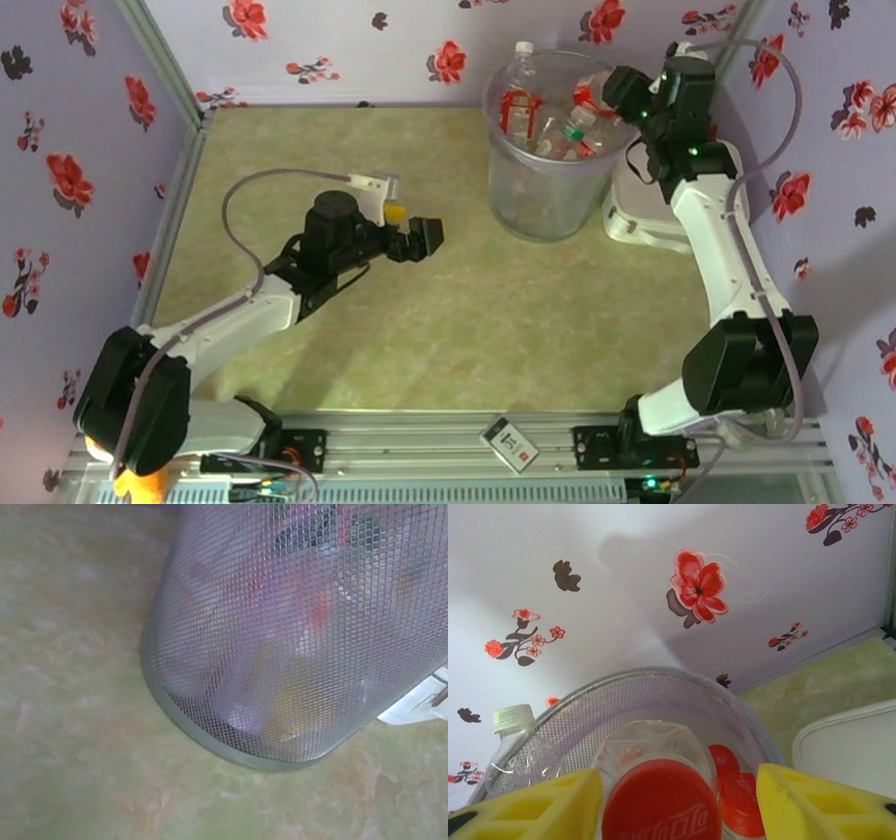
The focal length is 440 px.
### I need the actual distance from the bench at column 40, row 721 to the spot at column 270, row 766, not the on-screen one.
17.4 cm.

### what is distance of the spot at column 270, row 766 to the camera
35.9 cm.

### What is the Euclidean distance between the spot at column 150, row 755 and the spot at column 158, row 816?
4.8 cm.

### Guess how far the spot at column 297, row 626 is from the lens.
26.4 cm.

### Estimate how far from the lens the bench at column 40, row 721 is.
31.2 cm.

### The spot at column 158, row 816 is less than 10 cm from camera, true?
No.

